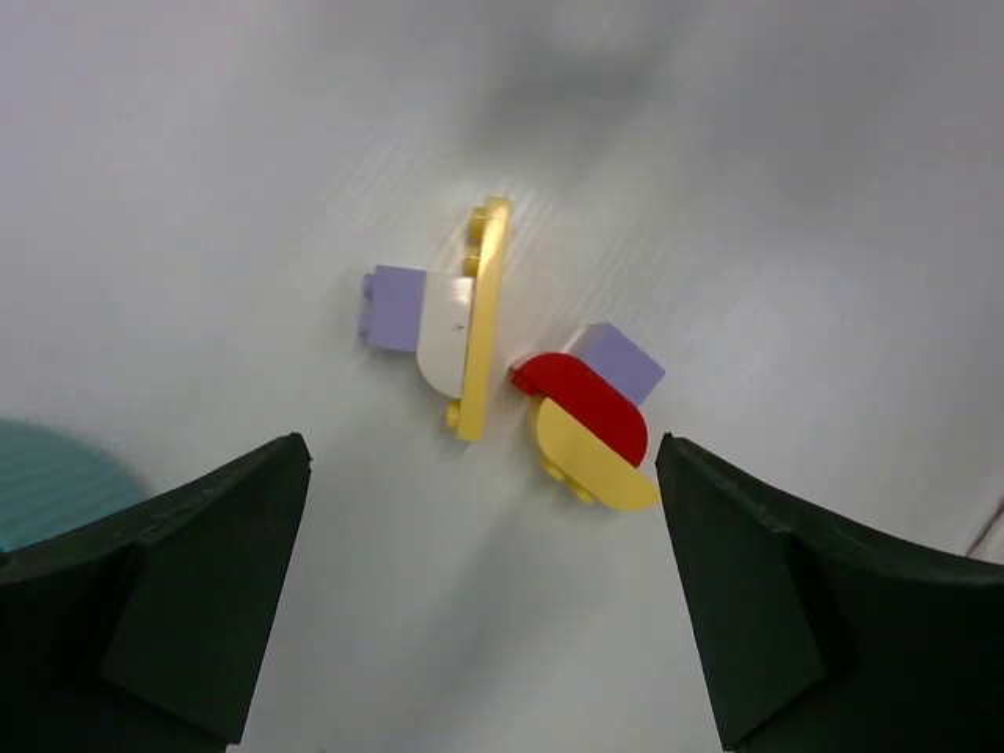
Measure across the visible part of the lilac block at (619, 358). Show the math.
Actual size ≈ 1.8 cm
Edges: (604, 377), (633, 342)
Apparent size = √((633 - 604)² + (377 - 342)²) = 45 px
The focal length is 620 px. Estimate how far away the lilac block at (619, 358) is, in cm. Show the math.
Distance = focal length · actual size / apparent size = 620 · 1.8 / 45 = 24.8 cm
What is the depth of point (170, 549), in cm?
9.0
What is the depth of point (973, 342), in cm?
29.1
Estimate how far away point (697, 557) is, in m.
0.121
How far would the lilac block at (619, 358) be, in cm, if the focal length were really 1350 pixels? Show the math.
Distance = focal length · actual size / apparent size = 1350 · 1.8 / 45 = 54.0 cm
